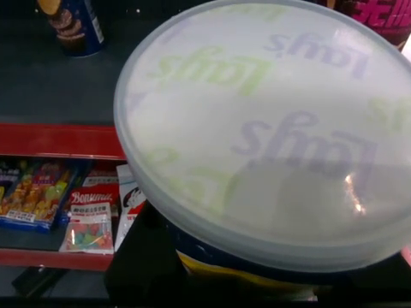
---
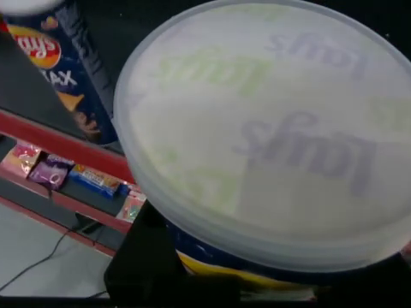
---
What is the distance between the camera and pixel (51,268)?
Looking through the camera, pixel (51,268) is about 1174 mm away.

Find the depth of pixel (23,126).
Along the camera's viewing axis, pixel (23,126) is 448 mm out.

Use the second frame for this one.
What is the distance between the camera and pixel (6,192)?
From where the picture was taken, pixel (6,192) is about 1268 mm away.

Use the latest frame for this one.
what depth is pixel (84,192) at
The estimated depth of pixel (84,192) from the camera is 830 mm.

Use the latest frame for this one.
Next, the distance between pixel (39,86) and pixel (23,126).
Going straight from pixel (39,86) to pixel (23,126) covers 82 mm.

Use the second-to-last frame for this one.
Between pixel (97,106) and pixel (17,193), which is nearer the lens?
From the camera's viewpoint, the closer of pixel (17,193) and pixel (97,106) is pixel (97,106).

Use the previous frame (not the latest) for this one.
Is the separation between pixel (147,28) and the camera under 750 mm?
yes

